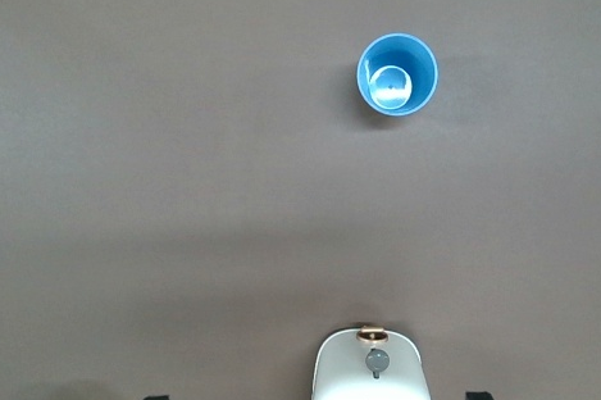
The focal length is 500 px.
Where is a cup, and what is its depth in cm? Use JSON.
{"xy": [397, 72], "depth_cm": 60.0}
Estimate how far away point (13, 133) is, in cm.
62.6
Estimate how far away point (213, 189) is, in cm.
63.4
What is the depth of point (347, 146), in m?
0.624
